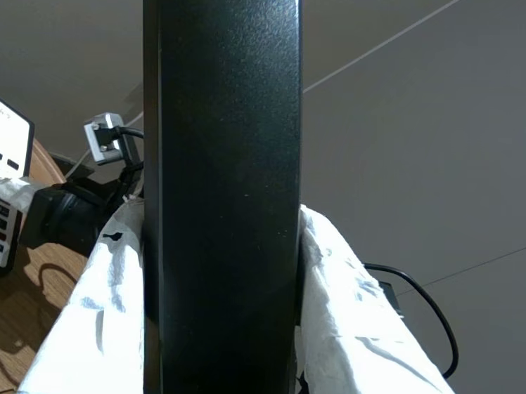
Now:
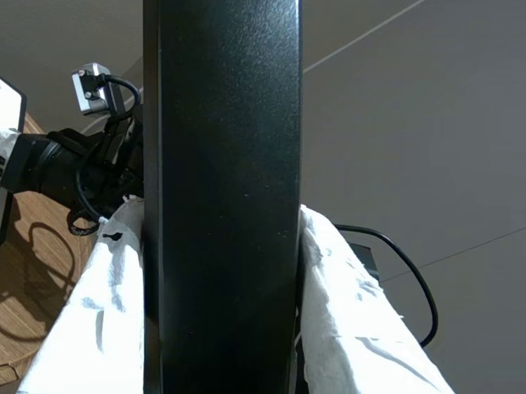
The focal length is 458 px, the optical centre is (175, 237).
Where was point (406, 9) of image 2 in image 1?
[409, 31]
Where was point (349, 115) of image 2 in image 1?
[353, 135]
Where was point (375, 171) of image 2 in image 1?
[380, 190]
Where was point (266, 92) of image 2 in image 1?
moved
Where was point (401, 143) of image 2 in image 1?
[406, 163]
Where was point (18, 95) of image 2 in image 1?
[26, 123]
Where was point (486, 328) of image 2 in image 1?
[493, 350]
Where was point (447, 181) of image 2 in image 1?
[452, 201]
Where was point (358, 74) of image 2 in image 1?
[362, 95]
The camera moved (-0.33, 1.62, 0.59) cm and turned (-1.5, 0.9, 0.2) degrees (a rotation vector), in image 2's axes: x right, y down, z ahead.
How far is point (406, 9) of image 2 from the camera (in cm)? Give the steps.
Match in image 1: (409, 31)
Lens distortion: small
Corrected for the turn = (409, 31) rotated by (1.5, -0.9, -0.2) degrees = (402, 17)
Shift in y = 17 - 9 = 8 px, too small to triangulate
Depth ≈ 97.9 cm
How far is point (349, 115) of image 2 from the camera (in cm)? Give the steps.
Match in image 1: (353, 135)
Lens distortion: small
Corrected for the turn = (353, 135) rotated by (1.5, -0.9, -0.2) degrees = (345, 122)
Shift in y = 122 - 115 = 7 px, too small to triangulate
Depth ≈ 102.1 cm
